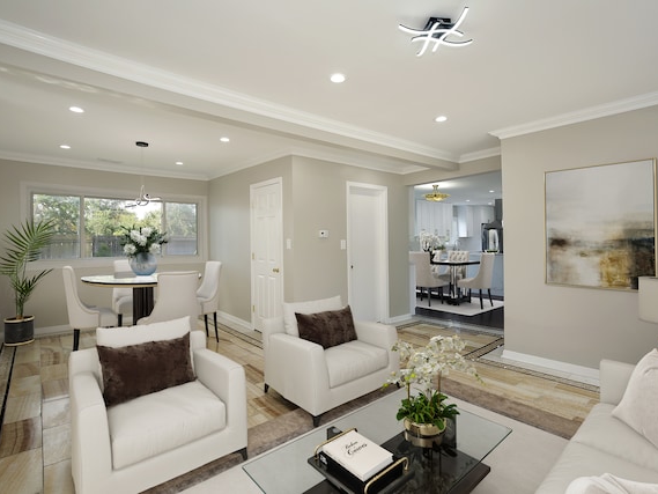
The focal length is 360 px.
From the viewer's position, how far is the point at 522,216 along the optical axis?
3852mm

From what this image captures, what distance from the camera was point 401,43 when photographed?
224cm

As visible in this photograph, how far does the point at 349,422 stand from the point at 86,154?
5.09 m

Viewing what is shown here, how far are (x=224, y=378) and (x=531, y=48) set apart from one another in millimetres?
2812

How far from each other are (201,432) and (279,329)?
1.19 metres

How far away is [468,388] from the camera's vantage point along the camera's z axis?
3.17 metres

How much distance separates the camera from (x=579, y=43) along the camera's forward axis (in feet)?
7.31

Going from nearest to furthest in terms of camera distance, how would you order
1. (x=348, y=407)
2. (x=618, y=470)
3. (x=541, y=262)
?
(x=618, y=470)
(x=348, y=407)
(x=541, y=262)

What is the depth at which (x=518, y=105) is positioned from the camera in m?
3.25

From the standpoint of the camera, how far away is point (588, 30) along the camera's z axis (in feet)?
6.86

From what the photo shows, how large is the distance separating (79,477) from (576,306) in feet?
13.3

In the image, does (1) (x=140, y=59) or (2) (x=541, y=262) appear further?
(2) (x=541, y=262)

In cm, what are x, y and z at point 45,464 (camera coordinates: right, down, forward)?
(-169, 130, 221)

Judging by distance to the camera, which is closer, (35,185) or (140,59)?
(140,59)

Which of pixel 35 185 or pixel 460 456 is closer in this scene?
pixel 460 456

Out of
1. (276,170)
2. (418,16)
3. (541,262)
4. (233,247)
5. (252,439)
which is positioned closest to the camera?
(418,16)

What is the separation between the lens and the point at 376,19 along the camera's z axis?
2009 mm

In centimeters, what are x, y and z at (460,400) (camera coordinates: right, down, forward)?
(109, 127, 294)

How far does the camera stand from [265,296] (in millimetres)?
5089

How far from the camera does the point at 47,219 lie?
5.35m

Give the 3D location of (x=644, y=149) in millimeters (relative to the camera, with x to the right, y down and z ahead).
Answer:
(2778, -853, 3088)

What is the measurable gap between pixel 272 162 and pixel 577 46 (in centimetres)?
356

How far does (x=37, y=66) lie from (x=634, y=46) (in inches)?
147
